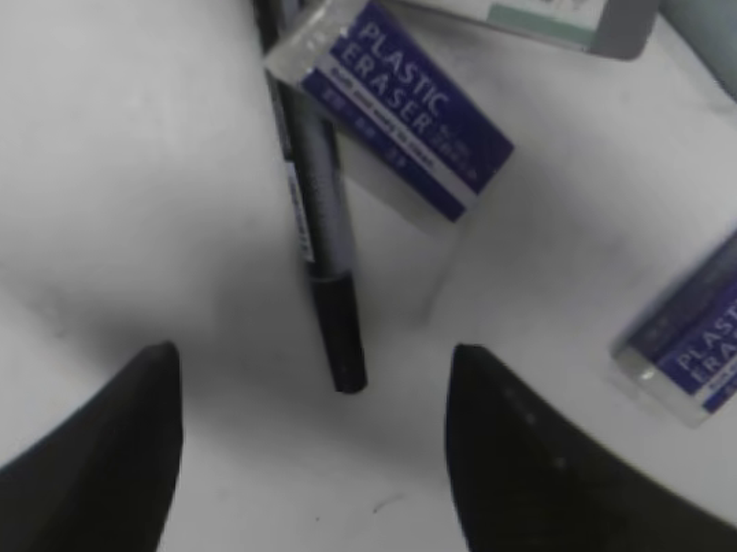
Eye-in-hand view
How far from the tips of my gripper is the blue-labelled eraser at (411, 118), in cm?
Approximately 5.5 centimetres
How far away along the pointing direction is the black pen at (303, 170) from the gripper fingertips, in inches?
Approximately 1.0 inches
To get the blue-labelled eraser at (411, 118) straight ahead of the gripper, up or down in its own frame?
Up
